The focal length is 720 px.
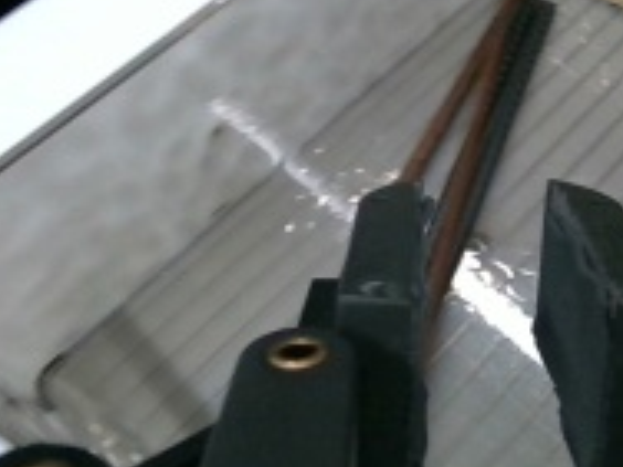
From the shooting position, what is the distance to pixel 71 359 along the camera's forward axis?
24.3 cm

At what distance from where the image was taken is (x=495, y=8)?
0.888 feet

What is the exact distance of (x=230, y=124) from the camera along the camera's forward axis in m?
0.232

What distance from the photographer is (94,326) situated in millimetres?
246

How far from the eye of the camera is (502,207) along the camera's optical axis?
23.1 cm

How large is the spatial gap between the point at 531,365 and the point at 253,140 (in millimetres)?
115

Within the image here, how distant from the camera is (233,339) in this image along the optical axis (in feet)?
0.763

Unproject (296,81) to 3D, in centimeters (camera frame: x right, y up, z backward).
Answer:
(-0.4, 5.1, -23.9)

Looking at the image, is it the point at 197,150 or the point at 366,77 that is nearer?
the point at 197,150

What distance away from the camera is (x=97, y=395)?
0.770 ft

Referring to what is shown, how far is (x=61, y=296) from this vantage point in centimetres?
22.9

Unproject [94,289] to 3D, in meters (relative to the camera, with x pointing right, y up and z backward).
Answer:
(-0.067, -0.017, -0.237)

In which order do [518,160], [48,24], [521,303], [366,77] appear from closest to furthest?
[521,303] → [518,160] → [366,77] → [48,24]

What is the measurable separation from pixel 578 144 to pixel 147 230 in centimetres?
14.5

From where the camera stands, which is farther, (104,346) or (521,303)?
(104,346)

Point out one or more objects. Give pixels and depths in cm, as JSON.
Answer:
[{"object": "chopsticks", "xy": [488, 101], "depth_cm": 24.5}]

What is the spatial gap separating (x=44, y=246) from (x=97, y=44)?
0.132 m

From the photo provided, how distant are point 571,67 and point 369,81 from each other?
0.074m
